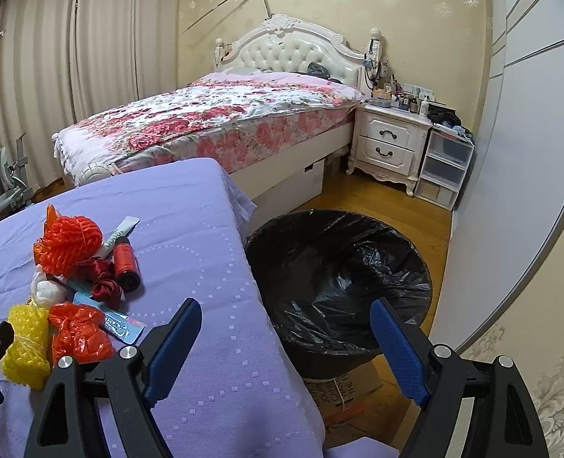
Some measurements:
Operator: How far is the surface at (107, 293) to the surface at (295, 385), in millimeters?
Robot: 169 mm
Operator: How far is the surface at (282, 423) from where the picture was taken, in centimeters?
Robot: 11.8 cm
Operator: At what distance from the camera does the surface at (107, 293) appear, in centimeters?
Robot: 16.7 cm
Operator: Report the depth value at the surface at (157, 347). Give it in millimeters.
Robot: 70 mm
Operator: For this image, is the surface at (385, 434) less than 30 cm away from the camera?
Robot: no
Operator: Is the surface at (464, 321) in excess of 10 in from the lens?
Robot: yes
